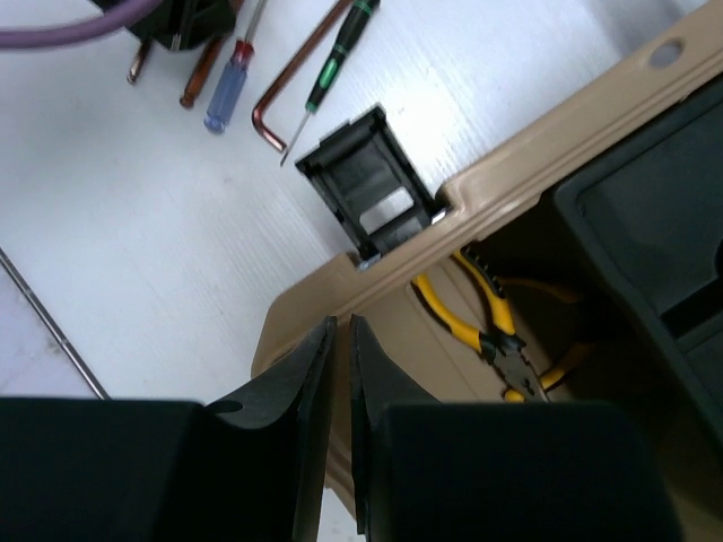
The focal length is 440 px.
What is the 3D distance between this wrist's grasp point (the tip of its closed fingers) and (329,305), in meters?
0.047

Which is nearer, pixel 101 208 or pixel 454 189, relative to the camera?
pixel 454 189

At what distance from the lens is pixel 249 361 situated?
0.381 metres

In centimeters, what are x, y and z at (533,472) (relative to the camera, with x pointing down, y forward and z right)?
(1.4, 3.1, 1.2)

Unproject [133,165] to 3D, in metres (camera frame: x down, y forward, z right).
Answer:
(-0.095, 0.371, -0.193)

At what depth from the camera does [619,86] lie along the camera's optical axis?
17.8 cm

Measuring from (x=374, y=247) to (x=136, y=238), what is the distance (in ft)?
0.856

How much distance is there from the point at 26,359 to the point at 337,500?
0.448m

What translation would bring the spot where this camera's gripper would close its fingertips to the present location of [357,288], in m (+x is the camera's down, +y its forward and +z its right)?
(-0.012, 0.045, 0.004)

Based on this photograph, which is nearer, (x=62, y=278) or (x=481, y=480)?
(x=481, y=480)

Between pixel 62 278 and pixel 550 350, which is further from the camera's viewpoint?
pixel 62 278

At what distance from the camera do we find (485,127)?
1.136 ft

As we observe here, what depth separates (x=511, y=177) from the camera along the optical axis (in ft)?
0.607

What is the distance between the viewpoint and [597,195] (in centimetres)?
22.4

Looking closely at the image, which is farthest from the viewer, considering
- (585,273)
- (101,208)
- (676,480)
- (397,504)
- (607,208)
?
(101,208)

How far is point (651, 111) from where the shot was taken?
7.03 inches

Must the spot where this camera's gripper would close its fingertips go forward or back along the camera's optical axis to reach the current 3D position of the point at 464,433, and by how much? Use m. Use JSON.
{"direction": "back", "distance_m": 0.116}

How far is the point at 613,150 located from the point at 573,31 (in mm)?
212

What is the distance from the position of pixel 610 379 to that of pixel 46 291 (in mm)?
484

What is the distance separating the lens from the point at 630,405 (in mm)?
338

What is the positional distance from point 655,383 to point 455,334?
0.157 m

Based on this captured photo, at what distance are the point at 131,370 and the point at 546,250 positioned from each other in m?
0.366

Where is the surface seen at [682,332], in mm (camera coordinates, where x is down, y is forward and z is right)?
(27, 213, 156)

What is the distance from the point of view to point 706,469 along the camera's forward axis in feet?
0.831

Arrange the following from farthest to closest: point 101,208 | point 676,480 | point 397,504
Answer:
point 101,208, point 676,480, point 397,504

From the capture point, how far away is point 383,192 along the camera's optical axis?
0.230 metres

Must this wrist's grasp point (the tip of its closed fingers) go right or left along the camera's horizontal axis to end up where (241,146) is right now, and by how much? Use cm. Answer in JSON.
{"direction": "left", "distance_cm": 9.3}
